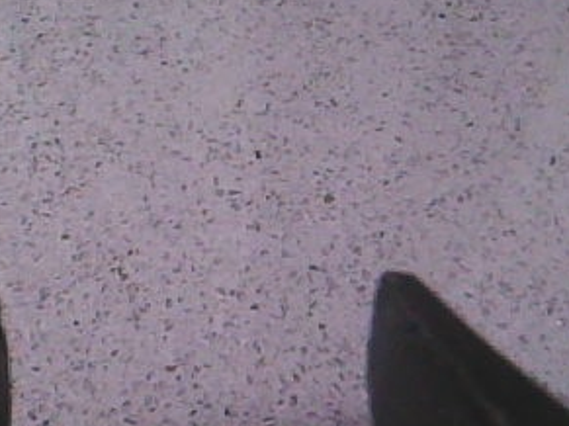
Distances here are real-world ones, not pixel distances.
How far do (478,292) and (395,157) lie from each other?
0.050 metres

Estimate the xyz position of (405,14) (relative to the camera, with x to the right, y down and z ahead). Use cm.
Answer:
(4.4, -7.1, 34.7)

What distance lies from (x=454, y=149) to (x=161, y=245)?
0.330ft

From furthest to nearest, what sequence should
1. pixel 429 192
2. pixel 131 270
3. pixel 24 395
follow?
pixel 429 192
pixel 131 270
pixel 24 395

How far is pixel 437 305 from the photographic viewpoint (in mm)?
106

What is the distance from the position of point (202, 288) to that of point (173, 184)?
0.119ft

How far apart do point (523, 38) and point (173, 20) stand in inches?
4.85

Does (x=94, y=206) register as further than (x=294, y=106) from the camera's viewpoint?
No

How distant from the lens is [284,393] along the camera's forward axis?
27.8cm

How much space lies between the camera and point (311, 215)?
1.000 ft

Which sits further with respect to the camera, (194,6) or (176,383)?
(194,6)

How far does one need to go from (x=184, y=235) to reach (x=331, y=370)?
0.193 feet

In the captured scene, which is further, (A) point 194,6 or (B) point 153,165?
(A) point 194,6

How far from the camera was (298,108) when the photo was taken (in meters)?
0.324

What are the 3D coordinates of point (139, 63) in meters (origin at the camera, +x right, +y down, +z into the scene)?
(-0.050, -0.051, 0.328)

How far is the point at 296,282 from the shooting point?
0.294 meters

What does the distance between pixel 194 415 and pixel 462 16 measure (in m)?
0.171

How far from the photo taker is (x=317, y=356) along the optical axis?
284 mm

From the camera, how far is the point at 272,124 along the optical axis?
320 millimetres

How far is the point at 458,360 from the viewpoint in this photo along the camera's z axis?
95 mm

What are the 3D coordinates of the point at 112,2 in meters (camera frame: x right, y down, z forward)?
(-0.062, -0.076, 0.340)

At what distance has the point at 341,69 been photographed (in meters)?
0.333

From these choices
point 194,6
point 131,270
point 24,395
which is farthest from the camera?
point 194,6
